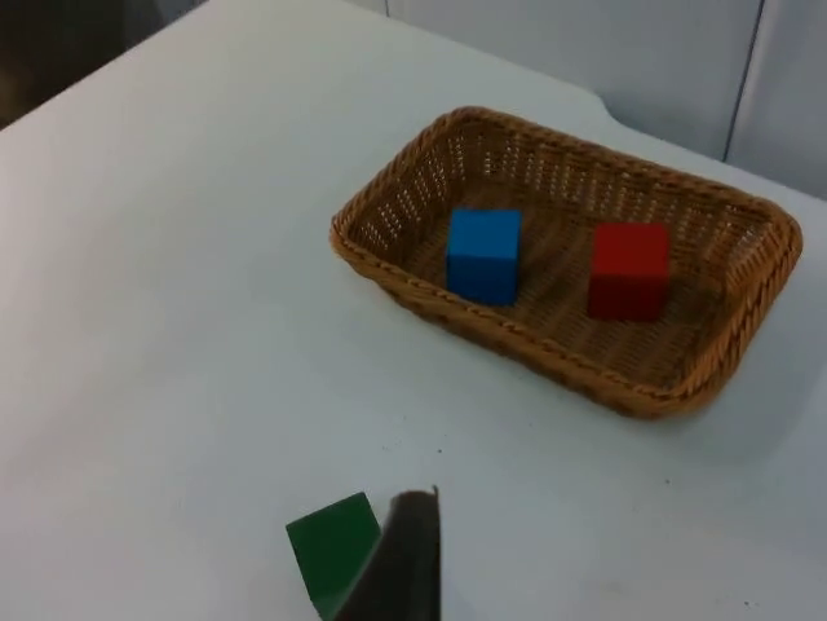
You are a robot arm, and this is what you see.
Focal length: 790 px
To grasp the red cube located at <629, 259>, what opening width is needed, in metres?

About 0.050 metres.

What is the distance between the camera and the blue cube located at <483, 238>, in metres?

It's 0.558 metres away.

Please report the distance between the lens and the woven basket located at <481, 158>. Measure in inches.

Its depth is about 26.0 inches.

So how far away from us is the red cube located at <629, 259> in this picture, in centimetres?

I'd say 53.4 centimetres.

